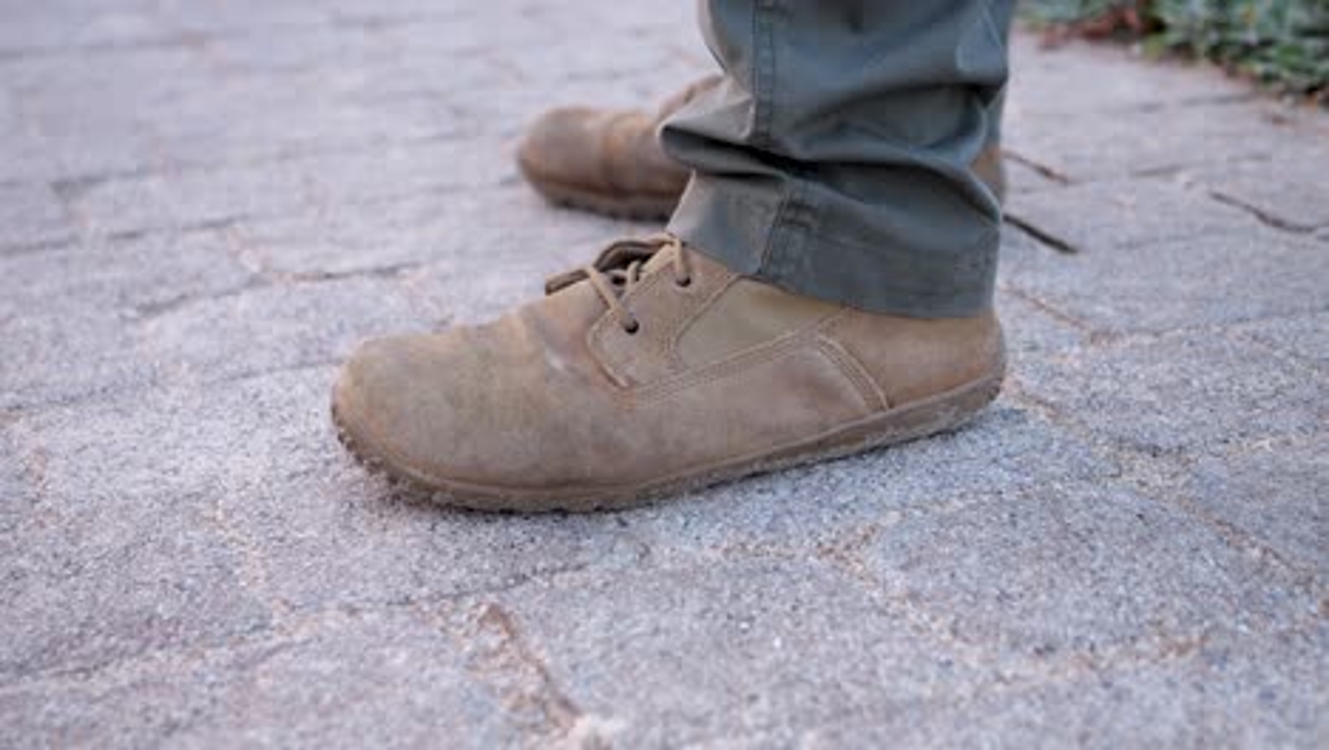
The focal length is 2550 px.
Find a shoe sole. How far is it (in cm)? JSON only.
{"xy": [691, 481], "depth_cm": 105.5}
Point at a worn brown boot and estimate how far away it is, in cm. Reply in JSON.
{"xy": [651, 384], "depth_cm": 105.2}
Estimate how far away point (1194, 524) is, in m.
1.023
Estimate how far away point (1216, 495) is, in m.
1.047
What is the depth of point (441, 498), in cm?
103.3
